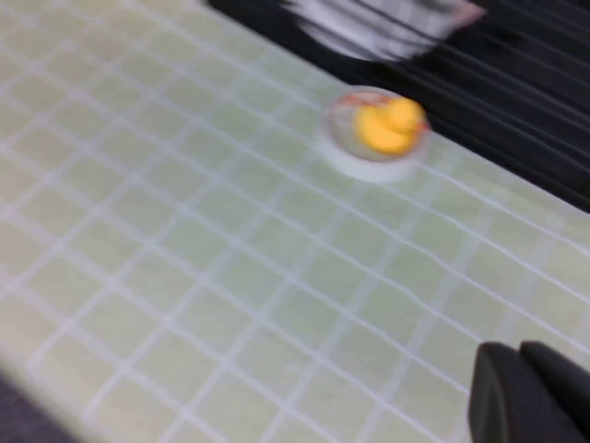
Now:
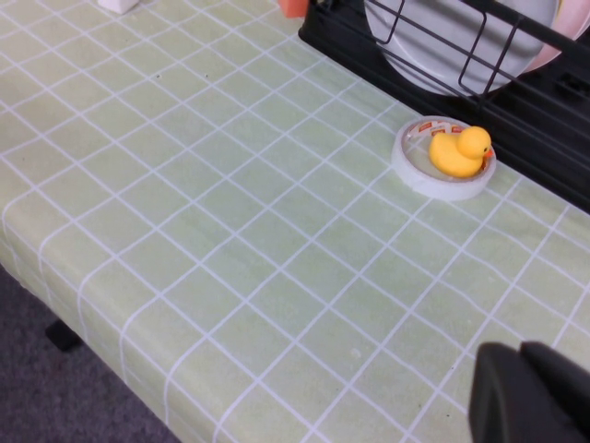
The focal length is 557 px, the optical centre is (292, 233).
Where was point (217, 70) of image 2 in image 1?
[111, 48]
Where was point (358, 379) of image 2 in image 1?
[295, 401]
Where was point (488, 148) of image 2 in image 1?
[420, 120]
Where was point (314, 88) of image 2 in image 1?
[227, 62]
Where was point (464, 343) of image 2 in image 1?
[405, 344]
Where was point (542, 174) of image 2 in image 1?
[478, 144]
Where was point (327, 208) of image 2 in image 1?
[250, 203]
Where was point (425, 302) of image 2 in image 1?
[363, 301]
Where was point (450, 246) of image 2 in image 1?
[386, 235]
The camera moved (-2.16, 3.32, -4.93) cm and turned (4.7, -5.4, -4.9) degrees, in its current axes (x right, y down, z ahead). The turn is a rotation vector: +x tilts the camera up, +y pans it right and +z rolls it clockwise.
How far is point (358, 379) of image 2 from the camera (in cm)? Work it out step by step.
Same point in image 1: (295, 401)
Lens distortion: small
Without the rotation = (295, 401) rotated by (-4.7, 5.4, 4.9) degrees = (332, 455)
Shift in y = 455 - 379 = 76 px
Pixels from centre = 455 - 233 = 222 px
Depth = (focal length · move down - pixels from centre · move ahead) / shift = (557 · 3.32 - 222 · (-4.93)) / 76 = (1849.24 - (-1094.46)) / 76 = 2943.7 / 76 = 38.7 cm
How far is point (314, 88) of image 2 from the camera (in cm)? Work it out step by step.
Same point in image 1: (227, 62)
Lens distortion: small
Without the rotation = (227, 62) rotated by (-4.7, 5.4, 4.9) degrees = (293, 109)
Shift in x = 293 - 314 = -21 px
Pixels from centre = 293 - 292 = 1 px
Depth = (focal length · move right - pixels from centre · move ahead) / shift = (557 · (-2.16) - 1 · (-4.93)) / (-21) = (-1203.12 - (-4.93)) / (-21) = -1198.19 / (-21) = 57.1 cm
